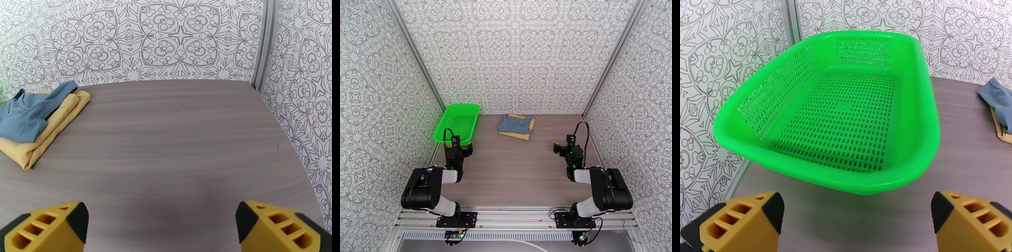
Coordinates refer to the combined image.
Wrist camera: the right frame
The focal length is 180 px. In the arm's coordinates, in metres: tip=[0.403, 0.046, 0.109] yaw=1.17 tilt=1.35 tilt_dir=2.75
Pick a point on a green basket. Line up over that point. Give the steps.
Green basket: at (925, 120)
Spot straight below the gripper: (856, 240)
Offset right in the image: about 0.068 m
Offset up in the image: about 0.081 m
Image right, in the arm's axes = (cos(yaw), sin(yaw)) = (cos(1.17), sin(1.17)) = (0.390, 0.921)
Image up, in the arm's axes = (-sin(yaw), cos(yaw)) = (-0.921, 0.390)
Move = offset right * image right + offset up * image up = 0.068 * (0.390, 0.921) + 0.081 * (-0.921, 0.390) = (-0.048, 0.094) m
New position = tip + move = (0.403, 0.046) + (-0.048, 0.094) = (0.355, 0.140) m
Length of the move = sqrt((-0.048)^2 + 0.094^2) = 0.106 m
Already lined up (within 0.02 m)? 0.106 >= 0.02, so no
